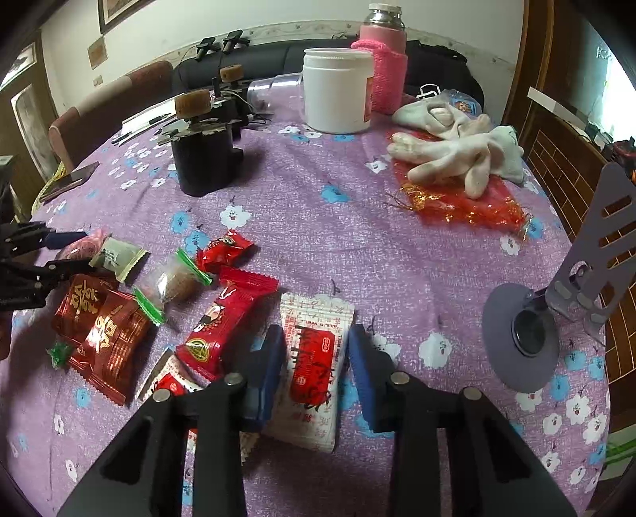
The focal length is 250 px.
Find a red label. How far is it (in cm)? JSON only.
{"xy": [312, 370], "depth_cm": 10.1}
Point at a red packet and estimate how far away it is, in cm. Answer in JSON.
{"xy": [202, 352], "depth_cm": 10.6}
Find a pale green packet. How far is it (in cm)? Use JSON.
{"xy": [118, 255], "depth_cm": 14.5}
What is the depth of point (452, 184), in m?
0.188
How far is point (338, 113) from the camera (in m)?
0.240
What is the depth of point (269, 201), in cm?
18.4
